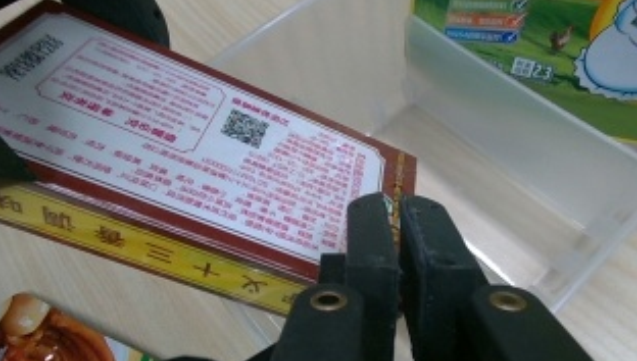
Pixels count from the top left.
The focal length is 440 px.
> Tell me the distance from the camera to point <256, 268>. Use a full sentence.
Point <256, 268> is at a depth of 89 millimetres.
> Does point <635, 200> fall at a range of less than 70 millimetres from the camera?
no
> Distance of point <254, 39> from the lens? Use a full sentence.
In this image, the depth of point <254, 39> is roughly 175 millimetres.
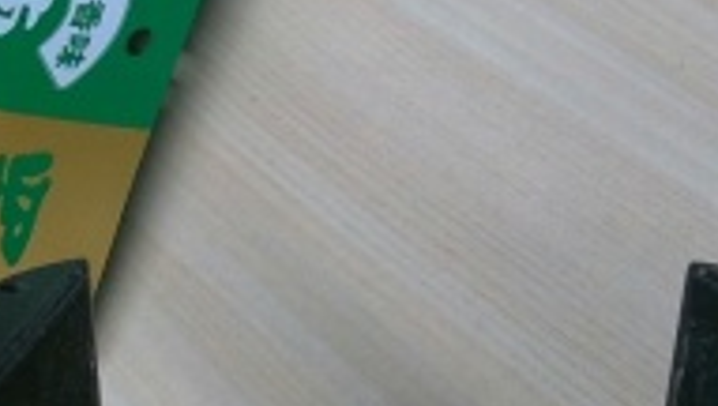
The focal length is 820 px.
> Tell me the distance from the camera to point <272, 118>. Use a full sentence.
Point <272, 118> is at a depth of 195 millimetres.
> Does point <283, 99> fall at a range of less than 100 millimetres from the camera?
no
> Distance of point <400, 347> from the lens? Use a full sentence.
In this image, the depth of point <400, 347> is roughly 168 millimetres.
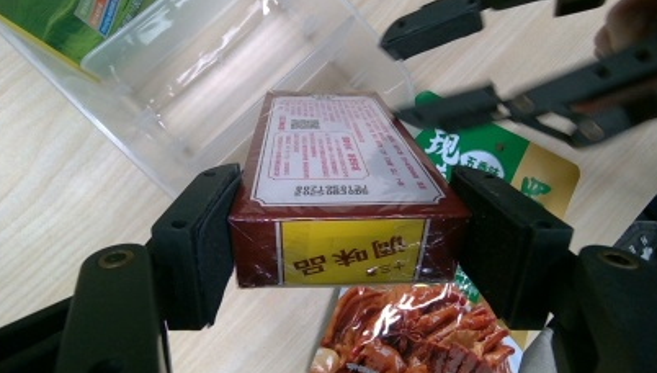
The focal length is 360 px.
> Tell me the distance from the camera to point <211, 355>. Use a full sentence.
Point <211, 355> is at a depth of 242 millimetres.
> Does point <406, 318> fall at a range of less than 200 millimetres from the camera?
no
> Distance of point <93, 126> from the lens? Use a full sentence.
In this image, the depth of point <93, 126> is roughly 230 millimetres.
